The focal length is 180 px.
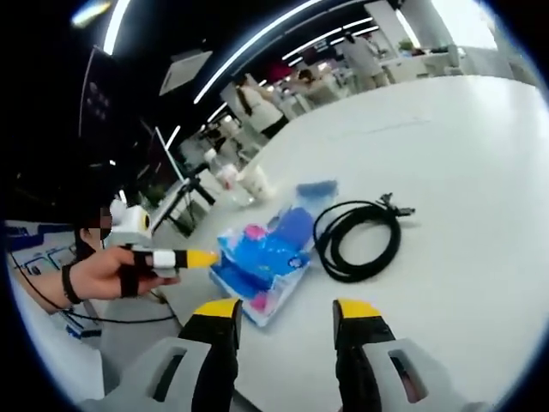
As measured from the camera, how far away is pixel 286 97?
2982 millimetres

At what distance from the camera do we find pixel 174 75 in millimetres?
1872

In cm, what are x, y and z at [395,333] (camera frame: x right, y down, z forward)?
(10.1, 10.6, 11.3)

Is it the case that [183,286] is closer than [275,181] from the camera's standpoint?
Yes

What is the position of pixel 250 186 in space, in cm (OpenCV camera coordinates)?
(-7.3, -6.2, 40.4)

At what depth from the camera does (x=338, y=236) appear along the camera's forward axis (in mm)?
218

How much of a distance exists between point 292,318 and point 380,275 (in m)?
0.110

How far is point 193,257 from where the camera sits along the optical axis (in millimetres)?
221

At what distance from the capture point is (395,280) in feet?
0.493

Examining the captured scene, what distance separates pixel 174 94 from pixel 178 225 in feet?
10.901

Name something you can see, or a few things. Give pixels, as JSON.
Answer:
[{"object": "cable", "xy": [358, 239]}]

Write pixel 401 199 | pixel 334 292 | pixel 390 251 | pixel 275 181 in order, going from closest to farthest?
pixel 390 251 < pixel 334 292 < pixel 401 199 < pixel 275 181

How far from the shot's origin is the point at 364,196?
259mm

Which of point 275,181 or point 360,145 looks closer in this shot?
point 360,145

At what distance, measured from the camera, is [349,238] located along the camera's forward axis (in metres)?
0.222

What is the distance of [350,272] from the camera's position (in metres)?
0.179

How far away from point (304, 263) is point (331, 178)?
0.198m
